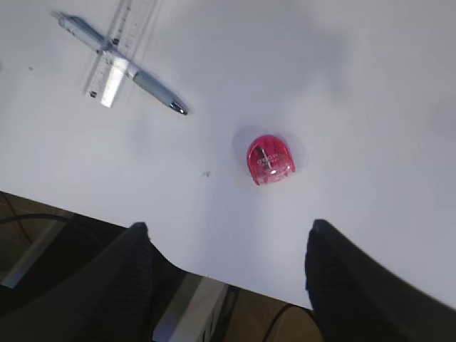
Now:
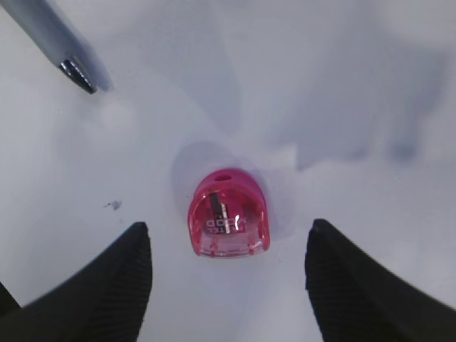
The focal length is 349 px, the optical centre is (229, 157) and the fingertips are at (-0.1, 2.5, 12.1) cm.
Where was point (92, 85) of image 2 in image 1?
[185, 111]
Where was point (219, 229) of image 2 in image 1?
[265, 163]
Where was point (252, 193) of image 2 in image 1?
[276, 139]
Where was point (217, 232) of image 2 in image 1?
[264, 165]
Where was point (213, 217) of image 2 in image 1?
[259, 158]
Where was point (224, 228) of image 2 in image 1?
[267, 163]
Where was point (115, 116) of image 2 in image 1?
[198, 124]
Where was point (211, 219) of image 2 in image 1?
[259, 159]
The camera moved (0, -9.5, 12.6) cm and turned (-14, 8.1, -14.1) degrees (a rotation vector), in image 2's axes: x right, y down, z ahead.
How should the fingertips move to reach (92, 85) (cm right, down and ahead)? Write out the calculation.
Same point in image 1: (185, 111)
Lens distortion: small
Without the rotation = (185, 111) rotated by (14, -8.1, 14.1) degrees = (154, 1)
Shift in y = 1 - 85 = -84 px
Pixels from centre = 1 - 157 = -156 px
Depth = (focal length * move down - pixels from centre * move ahead) / shift = (349 * (-9.5) - (-156) * 12.6) / (-84) = (-3315.5 - (-1965.6)) / (-84) = -1349.9 / (-84) = 16.1 cm
Right of the camera = (x - centre x) * depth / focal length = (92 - 229) * 16.1 / 349 = -6.3 cm
Down from the camera = (y - centre y) * depth / focal length = (85 - 157) * 16.1 / 349 = -3.3 cm
From the fingertips = (right, down, depth) - fingertips = (-6.3, -3.3, 16.1) - (-0.1, 2.5, 12.1) = (-6.2, -5.8, 4.0) cm
If I closed now, would that point be between the fingertips? no
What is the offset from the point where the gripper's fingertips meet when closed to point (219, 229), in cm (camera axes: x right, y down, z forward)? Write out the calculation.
Same point in image 1: (265, 163)
Lens distortion: small
Without the rotation = (265, 163) rotated by (14, -8.1, 14.1) degrees = (224, 80)
Shift in y = 80 - 229 = -149 px
Pixels from centre = 80 - 157 = -77 px
Depth = (focal length * move down - pixels from centre * move ahead) / shift = (349 * (-9.5) - (-77) * 12.6) / (-149) = (-3315.5 - (-970.2)) / (-149) = -2345.3 / (-149) = 15.7 cm
Right of the camera = (x - centre x) * depth / focal length = (219 - 229) * 15.7 / 349 = -0.4 cm
Down from the camera = (y - centre y) * depth / focal length = (229 - 157) * 15.7 / 349 = 3.2 cm
From the fingertips = (right, down, depth) - fingertips = (-0.4, 3.2, 15.7) - (-0.1, 2.5, 12.1) = (-0.3, 0.7, 3.6) cm
If I closed now, would that point be between the fingertips? no
